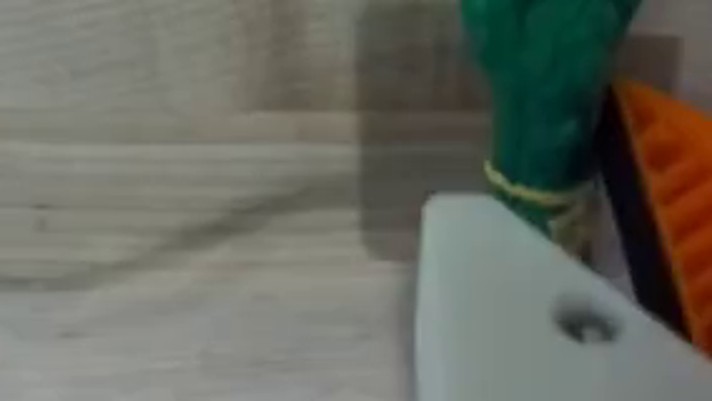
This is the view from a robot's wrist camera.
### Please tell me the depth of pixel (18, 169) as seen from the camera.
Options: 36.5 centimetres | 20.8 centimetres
20.8 centimetres

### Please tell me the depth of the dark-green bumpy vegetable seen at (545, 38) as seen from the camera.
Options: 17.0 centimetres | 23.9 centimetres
17.0 centimetres

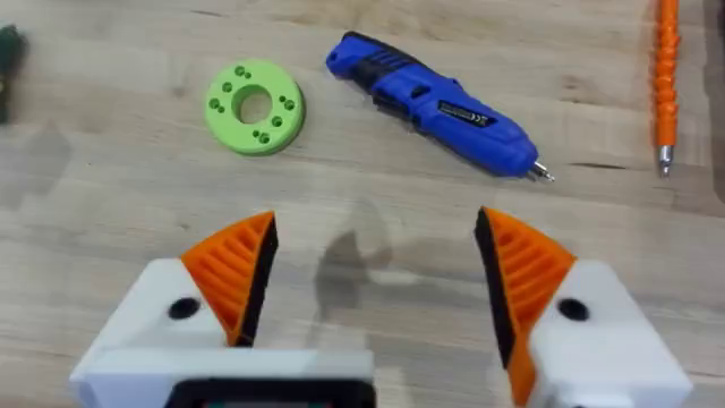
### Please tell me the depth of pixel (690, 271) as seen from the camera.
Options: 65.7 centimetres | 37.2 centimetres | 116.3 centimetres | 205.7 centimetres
37.2 centimetres

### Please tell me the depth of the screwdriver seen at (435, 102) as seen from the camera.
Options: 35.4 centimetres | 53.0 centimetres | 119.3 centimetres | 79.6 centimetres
35.4 centimetres

